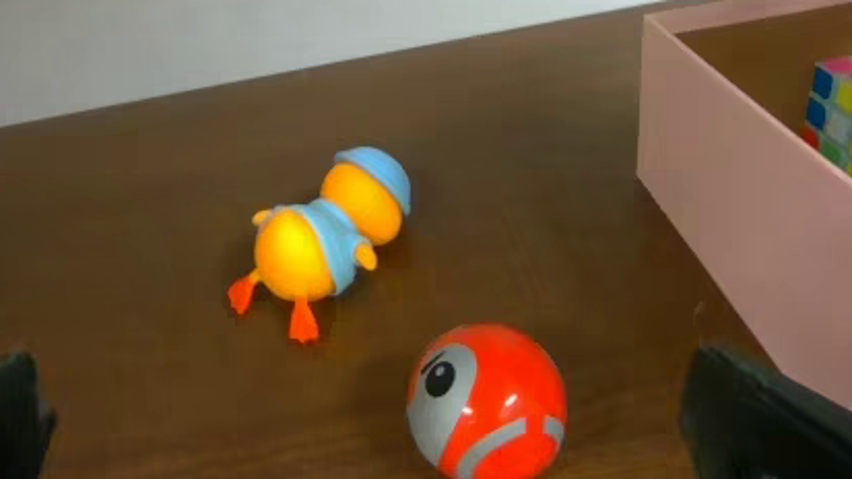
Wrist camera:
In a top-to-bottom list of what's in the photo, would the toy duck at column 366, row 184 be placed after the ball?
a: yes
b: no

b

Which is safer from a crop that removes the top part of the photo, the ball or the toy duck?
a: the ball
b: the toy duck

a

Judging sizes from this photo as if everything were the same distance away, would you underestimate or overestimate the size of the ball relative to the toy duck?
a: overestimate
b: underestimate

a

With one ping from a sonar on the camera, would it pick up the echo off the toy duck after the one off the ball?
a: no
b: yes

b

